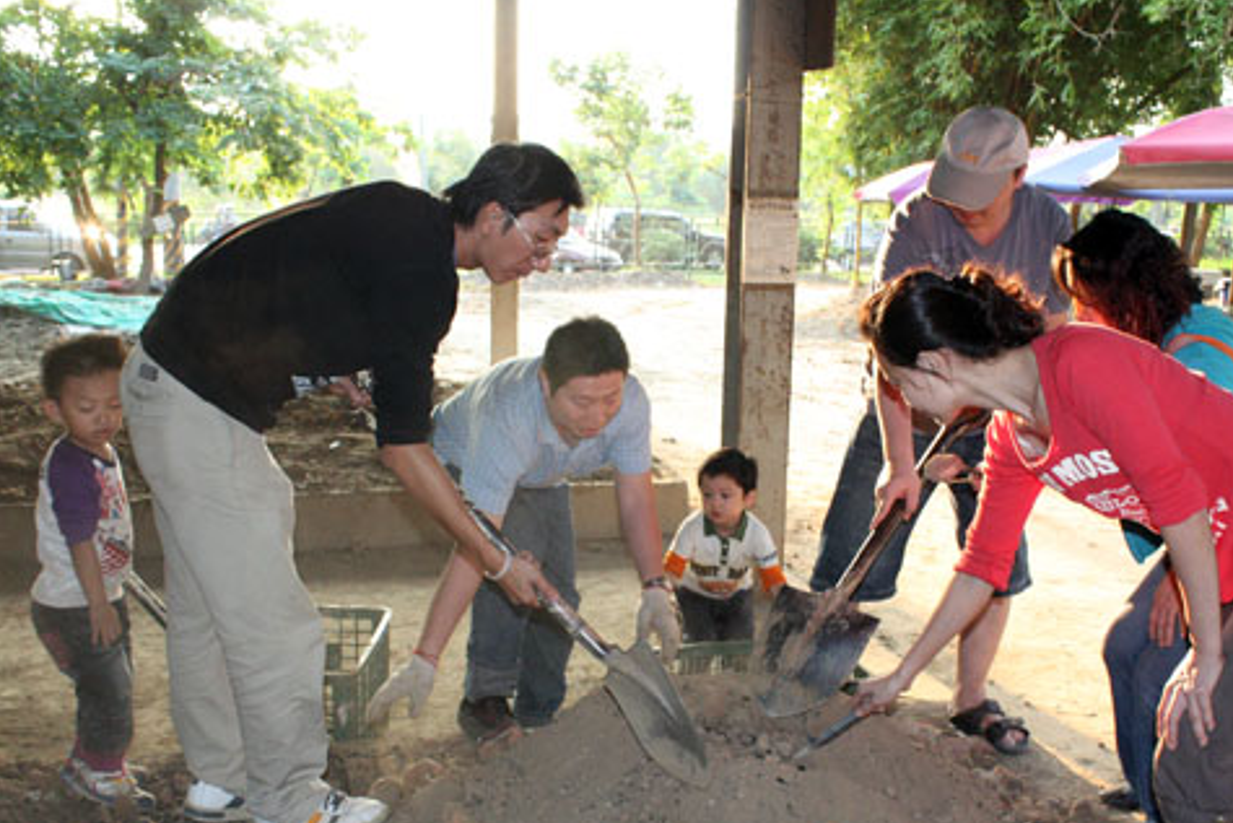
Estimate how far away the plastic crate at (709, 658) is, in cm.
336.1
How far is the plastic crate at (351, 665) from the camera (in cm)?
313.9
